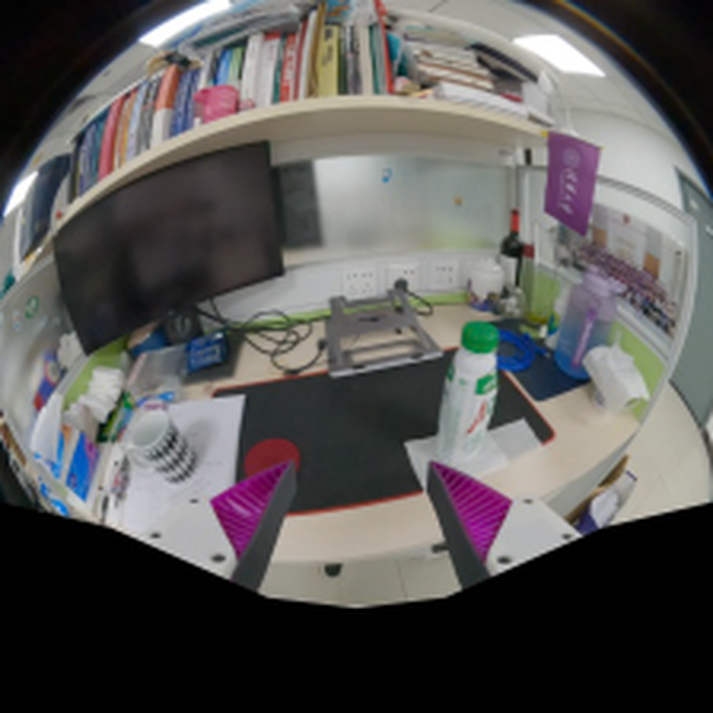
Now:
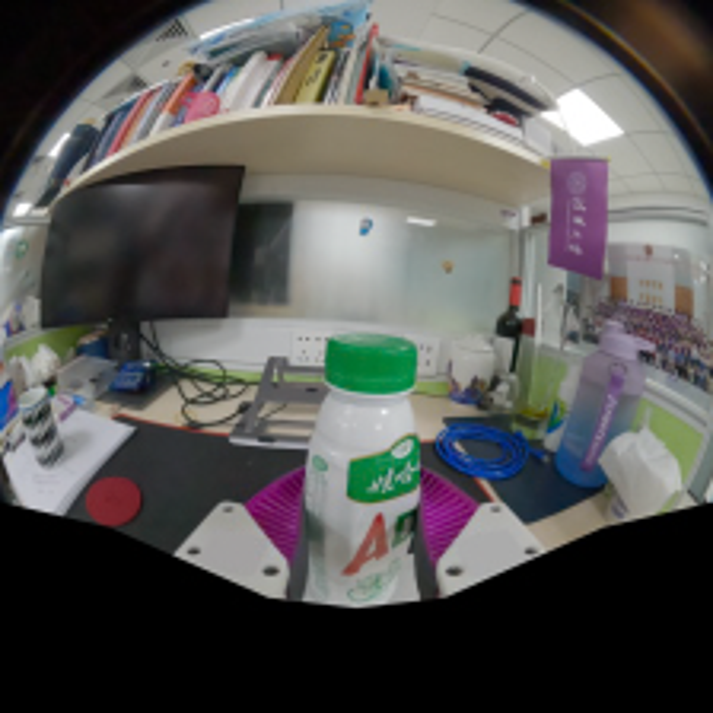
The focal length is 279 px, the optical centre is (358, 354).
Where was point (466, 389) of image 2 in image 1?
[484, 301]
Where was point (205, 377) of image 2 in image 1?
[268, 326]
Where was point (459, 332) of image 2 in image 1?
[471, 252]
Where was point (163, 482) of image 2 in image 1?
[303, 425]
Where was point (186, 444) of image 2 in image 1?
[297, 389]
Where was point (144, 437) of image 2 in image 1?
[258, 398]
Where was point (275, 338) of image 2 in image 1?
[326, 281]
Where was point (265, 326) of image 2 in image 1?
[316, 272]
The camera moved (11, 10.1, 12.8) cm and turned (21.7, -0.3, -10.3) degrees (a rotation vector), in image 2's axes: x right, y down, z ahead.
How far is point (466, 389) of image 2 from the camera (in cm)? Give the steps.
Same point in image 1: (484, 301)
Lens distortion: too large to triangulate
Depth by eye ~ 52.6 cm
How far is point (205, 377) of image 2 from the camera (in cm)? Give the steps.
Same point in image 1: (268, 326)
Lens distortion: too large to triangulate
Depth by eye ~ 55.5 cm
